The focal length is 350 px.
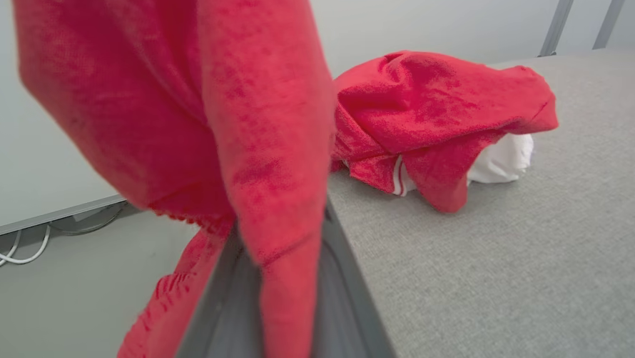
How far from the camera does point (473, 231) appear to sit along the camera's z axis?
0.259 m

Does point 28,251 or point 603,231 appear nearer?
point 603,231

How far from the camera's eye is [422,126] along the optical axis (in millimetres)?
236

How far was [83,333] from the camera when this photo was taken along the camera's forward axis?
0.552m

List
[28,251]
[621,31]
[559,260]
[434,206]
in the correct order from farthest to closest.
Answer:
[621,31]
[28,251]
[434,206]
[559,260]

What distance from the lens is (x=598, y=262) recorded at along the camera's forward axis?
239 mm

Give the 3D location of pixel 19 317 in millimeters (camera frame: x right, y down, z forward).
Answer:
(-506, 238, 559)

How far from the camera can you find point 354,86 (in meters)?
0.256

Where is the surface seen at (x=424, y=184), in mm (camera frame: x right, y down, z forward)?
(76, 4, 259)

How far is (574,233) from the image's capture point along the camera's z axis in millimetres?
258

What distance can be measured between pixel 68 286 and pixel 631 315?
2.499 feet

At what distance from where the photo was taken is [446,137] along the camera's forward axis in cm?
22.5

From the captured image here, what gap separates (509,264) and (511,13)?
96.3 cm

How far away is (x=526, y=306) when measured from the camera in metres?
0.216

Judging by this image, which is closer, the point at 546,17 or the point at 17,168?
the point at 17,168

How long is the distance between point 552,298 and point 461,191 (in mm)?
81

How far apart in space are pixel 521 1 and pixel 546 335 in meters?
1.025
